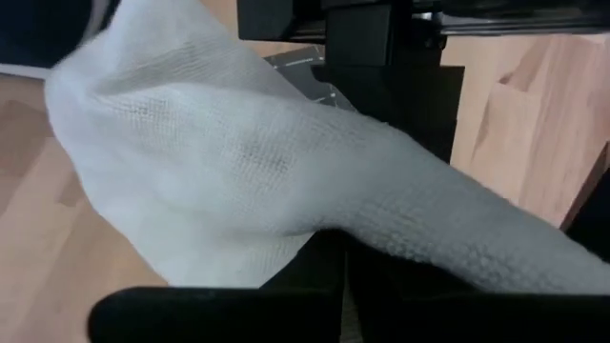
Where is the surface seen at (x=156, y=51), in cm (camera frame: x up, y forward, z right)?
(5.2, 13.0, -6.4)

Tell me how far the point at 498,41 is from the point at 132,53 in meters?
0.296

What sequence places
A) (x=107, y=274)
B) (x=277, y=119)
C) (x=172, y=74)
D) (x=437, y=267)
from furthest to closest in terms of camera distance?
(x=107, y=274)
(x=172, y=74)
(x=277, y=119)
(x=437, y=267)

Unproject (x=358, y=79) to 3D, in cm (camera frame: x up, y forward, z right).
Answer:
(3.1, 10.0, 1.7)

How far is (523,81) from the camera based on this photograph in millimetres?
269

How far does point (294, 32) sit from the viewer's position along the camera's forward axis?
0.110m

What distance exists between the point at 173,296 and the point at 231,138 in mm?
72

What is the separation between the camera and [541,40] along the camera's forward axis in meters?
0.280

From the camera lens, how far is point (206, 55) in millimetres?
127

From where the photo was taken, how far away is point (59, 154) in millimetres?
229

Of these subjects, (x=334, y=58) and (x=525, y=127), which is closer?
(x=334, y=58)

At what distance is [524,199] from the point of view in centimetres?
24.6

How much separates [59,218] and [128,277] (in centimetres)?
6.7

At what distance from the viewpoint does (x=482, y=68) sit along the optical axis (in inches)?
10.62

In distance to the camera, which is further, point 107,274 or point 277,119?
point 107,274

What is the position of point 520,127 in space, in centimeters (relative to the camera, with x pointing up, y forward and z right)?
(4.0, 26.0, 18.1)

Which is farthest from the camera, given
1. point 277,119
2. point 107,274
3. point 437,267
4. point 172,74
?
point 107,274

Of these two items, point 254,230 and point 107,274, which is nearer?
point 254,230

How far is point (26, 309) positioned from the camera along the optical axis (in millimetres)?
206

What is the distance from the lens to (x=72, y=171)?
0.227 metres

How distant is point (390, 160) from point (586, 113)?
0.963 ft

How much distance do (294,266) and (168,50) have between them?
110 millimetres

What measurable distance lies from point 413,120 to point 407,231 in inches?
2.04
